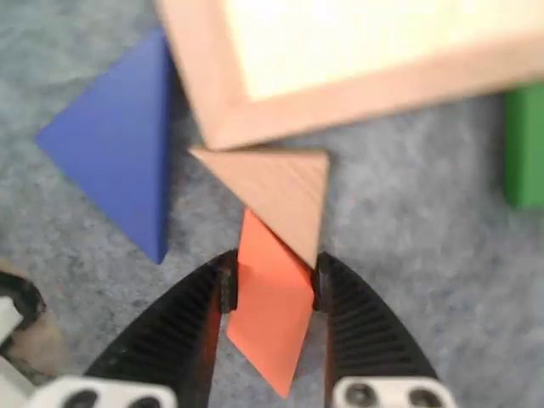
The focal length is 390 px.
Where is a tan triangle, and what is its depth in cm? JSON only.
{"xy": [276, 188], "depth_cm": 10.4}
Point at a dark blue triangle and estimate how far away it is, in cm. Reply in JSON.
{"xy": [120, 170], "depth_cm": 10.3}
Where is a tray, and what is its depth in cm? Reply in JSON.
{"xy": [382, 85], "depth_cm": 8.8}
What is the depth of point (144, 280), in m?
0.13
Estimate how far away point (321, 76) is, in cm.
9.4
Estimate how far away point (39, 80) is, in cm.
10.0
